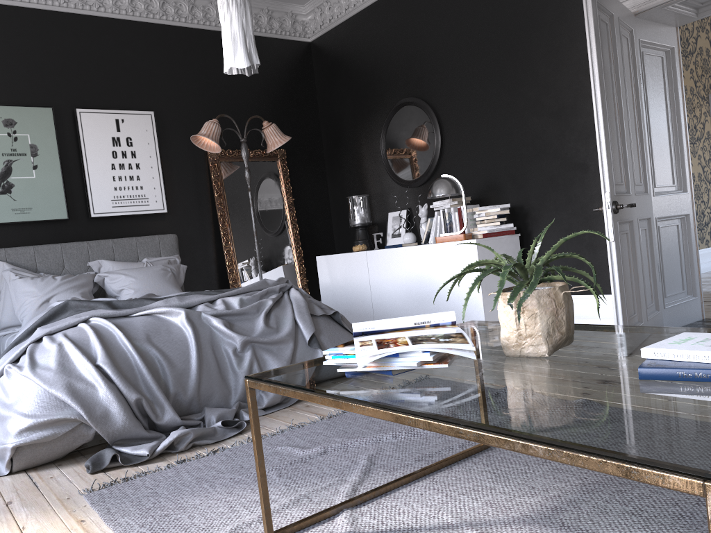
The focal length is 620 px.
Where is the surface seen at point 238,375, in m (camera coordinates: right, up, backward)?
(-0.72, -0.60, -3.78)

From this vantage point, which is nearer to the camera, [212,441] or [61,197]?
[212,441]

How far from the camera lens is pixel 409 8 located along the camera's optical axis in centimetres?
621

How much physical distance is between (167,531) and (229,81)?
5.74m

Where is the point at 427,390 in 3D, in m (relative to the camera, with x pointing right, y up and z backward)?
(0.18, -0.28, -1.52)

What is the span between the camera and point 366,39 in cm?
679

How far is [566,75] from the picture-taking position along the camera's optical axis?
493 centimetres

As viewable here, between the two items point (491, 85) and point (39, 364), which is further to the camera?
point (491, 85)

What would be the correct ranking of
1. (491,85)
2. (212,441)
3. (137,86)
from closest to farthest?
(212,441) < (491,85) < (137,86)

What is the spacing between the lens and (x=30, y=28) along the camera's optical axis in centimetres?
576

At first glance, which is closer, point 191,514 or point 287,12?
point 191,514

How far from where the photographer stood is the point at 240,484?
258 centimetres

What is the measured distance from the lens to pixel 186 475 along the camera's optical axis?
2.78 meters

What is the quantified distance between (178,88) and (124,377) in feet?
13.7

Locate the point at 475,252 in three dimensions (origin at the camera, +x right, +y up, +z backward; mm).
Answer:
(984, 212, -5057)

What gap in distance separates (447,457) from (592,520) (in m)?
0.78

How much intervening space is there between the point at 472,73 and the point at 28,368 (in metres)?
4.39

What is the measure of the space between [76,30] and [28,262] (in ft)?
7.67

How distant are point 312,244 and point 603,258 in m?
3.67

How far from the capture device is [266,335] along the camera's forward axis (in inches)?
157

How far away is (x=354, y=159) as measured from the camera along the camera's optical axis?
7.23 meters

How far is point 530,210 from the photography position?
5362 millimetres

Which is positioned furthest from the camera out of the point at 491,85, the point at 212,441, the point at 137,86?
the point at 137,86
